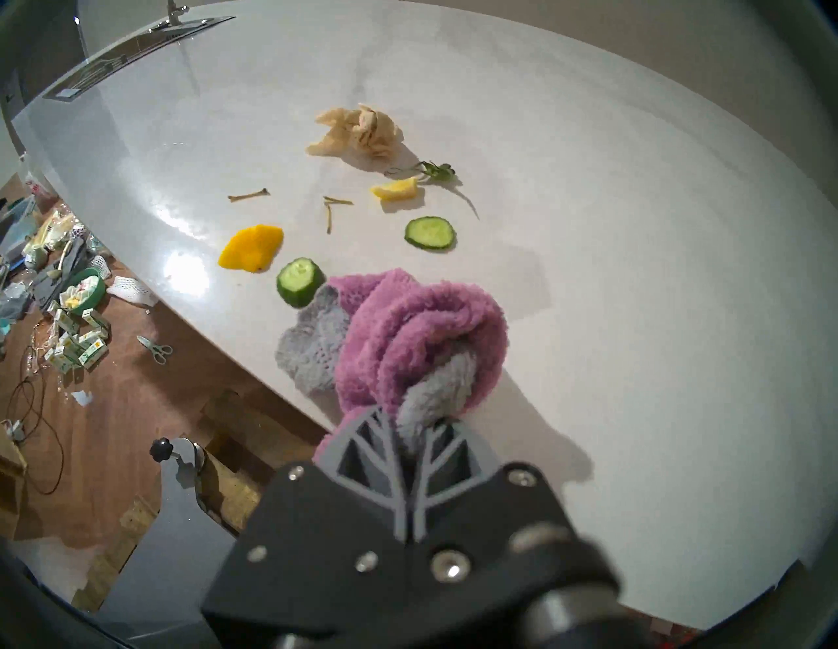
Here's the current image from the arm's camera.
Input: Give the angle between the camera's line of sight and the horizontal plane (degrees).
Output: 59
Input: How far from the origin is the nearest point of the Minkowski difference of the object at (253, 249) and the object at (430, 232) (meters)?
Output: 0.08
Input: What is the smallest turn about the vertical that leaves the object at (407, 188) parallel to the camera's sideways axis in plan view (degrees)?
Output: 17
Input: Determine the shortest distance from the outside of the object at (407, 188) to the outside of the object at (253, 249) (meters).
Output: 0.07
